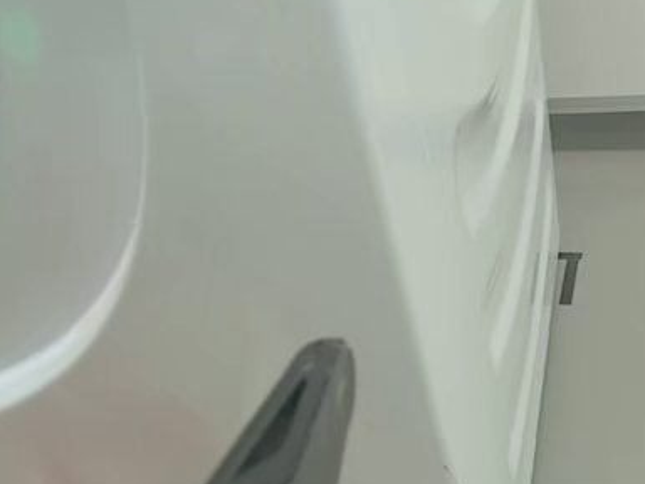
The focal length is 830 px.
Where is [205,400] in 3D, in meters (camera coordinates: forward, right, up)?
(0.351, -0.049, -0.067)

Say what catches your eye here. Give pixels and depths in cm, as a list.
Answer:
- washing machine [350,21]: 25.2 cm

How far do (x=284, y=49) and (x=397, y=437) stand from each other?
16.4cm

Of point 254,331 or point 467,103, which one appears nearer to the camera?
point 254,331

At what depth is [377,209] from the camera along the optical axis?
27.9 cm

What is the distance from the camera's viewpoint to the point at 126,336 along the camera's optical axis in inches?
13.43

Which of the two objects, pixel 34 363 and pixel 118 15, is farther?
pixel 34 363

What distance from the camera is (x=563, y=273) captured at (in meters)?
0.75

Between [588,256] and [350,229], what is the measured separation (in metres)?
0.53

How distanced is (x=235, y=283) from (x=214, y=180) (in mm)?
42

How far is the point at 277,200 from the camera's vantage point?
11.29 inches

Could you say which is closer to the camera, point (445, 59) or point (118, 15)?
point (118, 15)

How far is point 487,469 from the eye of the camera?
402mm

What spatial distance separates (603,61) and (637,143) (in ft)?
0.47

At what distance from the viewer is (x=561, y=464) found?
1.827 ft

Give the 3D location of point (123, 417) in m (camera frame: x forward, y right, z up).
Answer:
(0.370, -0.086, -0.077)

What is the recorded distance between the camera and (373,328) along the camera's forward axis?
308mm

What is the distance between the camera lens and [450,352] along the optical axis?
348mm
